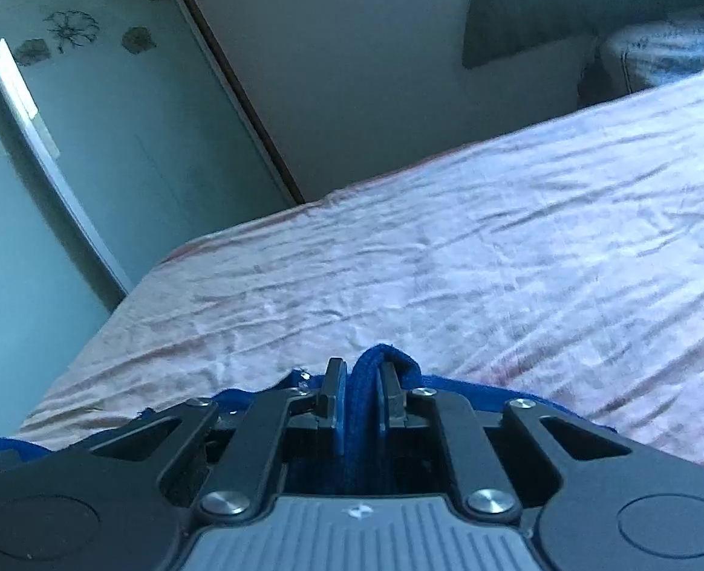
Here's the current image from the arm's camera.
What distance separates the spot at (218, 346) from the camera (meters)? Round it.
Approx. 0.40 m
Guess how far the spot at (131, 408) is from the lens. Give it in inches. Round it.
Approx. 15 in
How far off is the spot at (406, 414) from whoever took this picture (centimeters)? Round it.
Approx. 10 cm
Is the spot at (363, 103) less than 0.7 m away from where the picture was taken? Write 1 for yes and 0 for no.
0
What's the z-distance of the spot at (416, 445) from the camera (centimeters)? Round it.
Approx. 9 cm
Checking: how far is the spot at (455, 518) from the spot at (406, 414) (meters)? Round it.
Approx. 0.04 m
